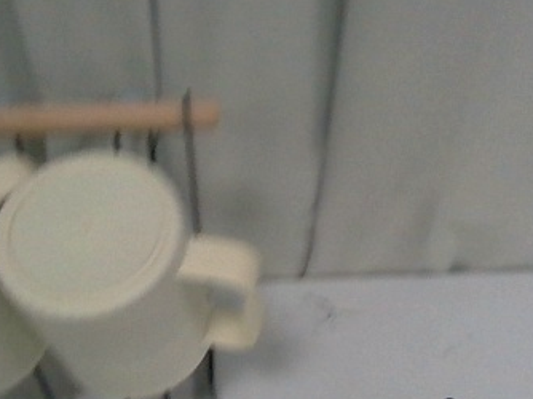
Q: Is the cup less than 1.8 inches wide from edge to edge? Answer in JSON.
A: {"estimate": false}
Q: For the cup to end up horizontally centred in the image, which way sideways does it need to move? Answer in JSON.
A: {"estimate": "right"}
